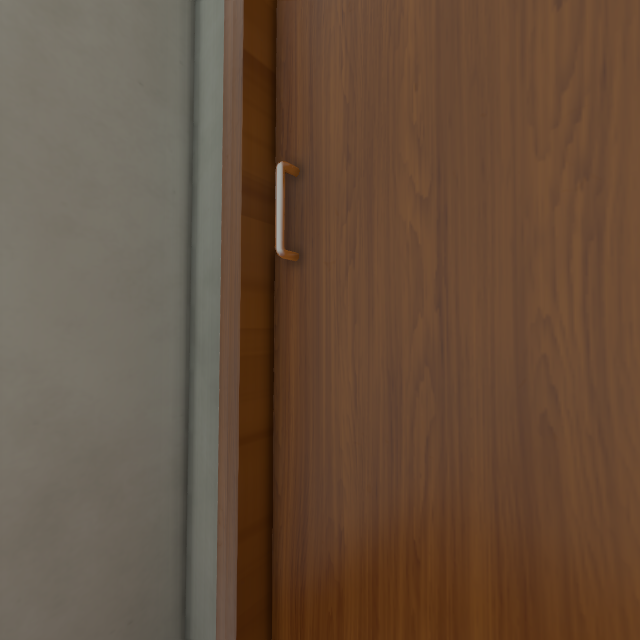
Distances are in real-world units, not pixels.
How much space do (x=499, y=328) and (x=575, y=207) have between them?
0.447 ft

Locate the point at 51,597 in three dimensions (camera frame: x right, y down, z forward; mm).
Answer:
(-456, 472, 518)

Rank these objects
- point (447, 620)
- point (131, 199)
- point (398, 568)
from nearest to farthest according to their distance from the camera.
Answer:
point (447, 620), point (398, 568), point (131, 199)

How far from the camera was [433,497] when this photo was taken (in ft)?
1.263

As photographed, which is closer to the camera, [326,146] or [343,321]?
[343,321]

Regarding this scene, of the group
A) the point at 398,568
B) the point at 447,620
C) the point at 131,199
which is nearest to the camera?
the point at 447,620

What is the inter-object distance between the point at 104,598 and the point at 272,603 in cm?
31.5

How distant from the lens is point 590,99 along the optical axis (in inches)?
11.52

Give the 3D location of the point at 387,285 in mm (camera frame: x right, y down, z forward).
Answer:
(97, -49, 437)

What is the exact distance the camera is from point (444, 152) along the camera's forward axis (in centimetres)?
38.6

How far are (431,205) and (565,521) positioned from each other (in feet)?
1.220

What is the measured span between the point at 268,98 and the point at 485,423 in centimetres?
68.7

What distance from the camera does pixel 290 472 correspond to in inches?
22.21

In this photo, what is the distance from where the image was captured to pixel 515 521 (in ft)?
1.068

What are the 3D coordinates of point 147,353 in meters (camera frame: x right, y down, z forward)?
(-0.359, 0.070, 0.634)

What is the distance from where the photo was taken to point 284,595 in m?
0.567

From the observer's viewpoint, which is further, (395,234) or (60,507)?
(60,507)

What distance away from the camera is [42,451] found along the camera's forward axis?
512mm

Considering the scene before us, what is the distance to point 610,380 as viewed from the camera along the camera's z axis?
27.9cm

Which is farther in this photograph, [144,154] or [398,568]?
[144,154]

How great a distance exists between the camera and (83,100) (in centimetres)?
56.1

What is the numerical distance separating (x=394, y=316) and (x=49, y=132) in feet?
2.170

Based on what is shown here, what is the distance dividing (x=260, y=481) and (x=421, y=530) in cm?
31.1
